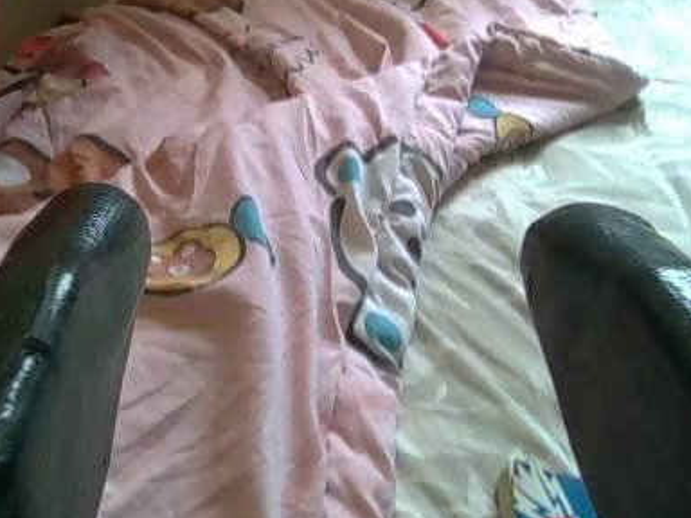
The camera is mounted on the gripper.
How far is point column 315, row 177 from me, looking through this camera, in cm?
53.5
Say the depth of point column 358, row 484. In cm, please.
38.5
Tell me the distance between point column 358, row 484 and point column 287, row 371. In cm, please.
7.0
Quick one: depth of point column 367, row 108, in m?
0.609
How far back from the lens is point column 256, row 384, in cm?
38.4
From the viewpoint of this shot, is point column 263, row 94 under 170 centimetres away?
Yes
